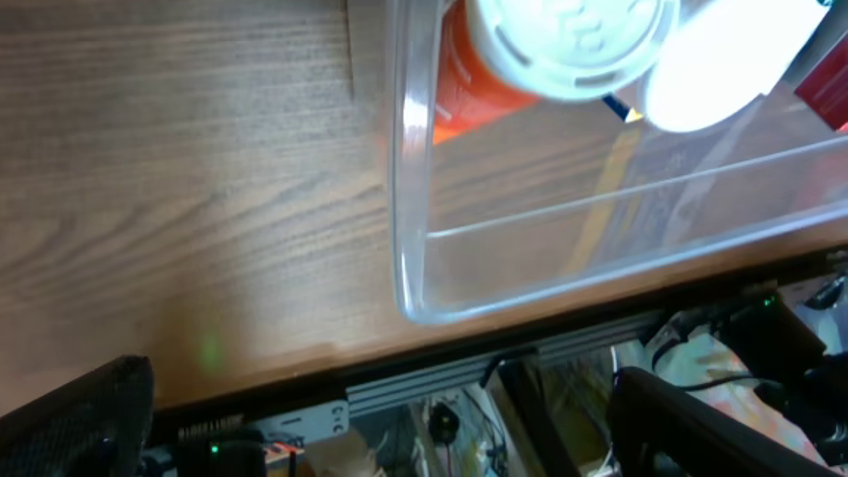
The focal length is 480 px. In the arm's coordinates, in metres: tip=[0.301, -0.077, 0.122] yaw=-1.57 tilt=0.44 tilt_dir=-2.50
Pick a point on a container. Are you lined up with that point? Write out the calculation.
Container: at (569, 199)
Spot straight below the gripper: (285, 60)
Gap right in the image ≈ 0.164 m
Gap up in the image ≈ -0.120 m
Image right, in the arm's axes = (cos(yaw), sin(yaw)) = (cos(-1.57), sin(-1.57)) = (0.001, -1.000)
Image up, in the arm's axes = (-sin(yaw), cos(yaw)) = (1.000, 0.001)
Move = gap right × image right + gap up × image up = 0.164 × (0.001, -1.000) + (-0.120) × (1.000, 0.001) = (-0.120, -0.164) m
Target = tip + move = (0.301, -0.077) + (-0.120, -0.164) = (0.181, -0.241) m
Distance to move = √((-0.120)² + (-0.164)²) = 0.203 m
Lined up (within 0.02 m)? 0.203 ≥ 0.02, so no
